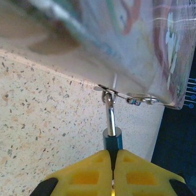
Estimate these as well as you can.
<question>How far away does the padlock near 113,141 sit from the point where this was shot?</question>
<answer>The camera is 8.8 cm from the padlock near 113,141.</answer>
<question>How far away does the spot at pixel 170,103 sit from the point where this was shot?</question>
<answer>The camera is 10.4 cm from the spot at pixel 170,103.</answer>
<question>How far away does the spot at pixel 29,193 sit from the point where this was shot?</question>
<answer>The camera is 13.7 cm from the spot at pixel 29,193.</answer>
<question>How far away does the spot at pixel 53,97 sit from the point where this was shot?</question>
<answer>The camera is 13.6 cm from the spot at pixel 53,97.</answer>
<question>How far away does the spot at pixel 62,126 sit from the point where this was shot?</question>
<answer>The camera is 15.3 cm from the spot at pixel 62,126.</answer>
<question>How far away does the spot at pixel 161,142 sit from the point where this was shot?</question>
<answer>The camera is 67.0 cm from the spot at pixel 161,142.</answer>
